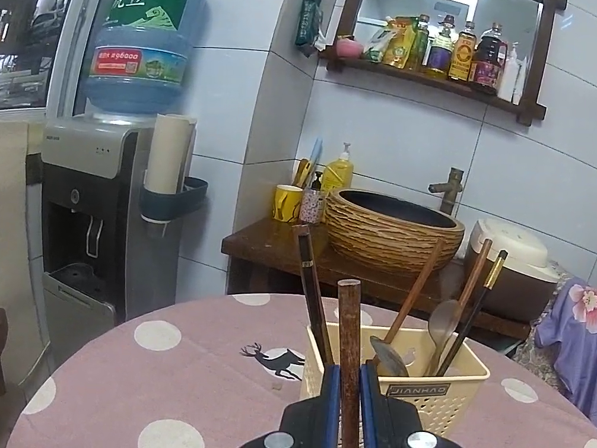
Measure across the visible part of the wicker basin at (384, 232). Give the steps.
Real size ≈ 34.2 cm
Opposite edges: (326, 214), (454, 254)
Size in the image = √((454 − 326)² + (254 − 214)²) = 134 px
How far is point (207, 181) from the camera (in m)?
0.888
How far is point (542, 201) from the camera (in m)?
1.135
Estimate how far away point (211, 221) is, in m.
0.924
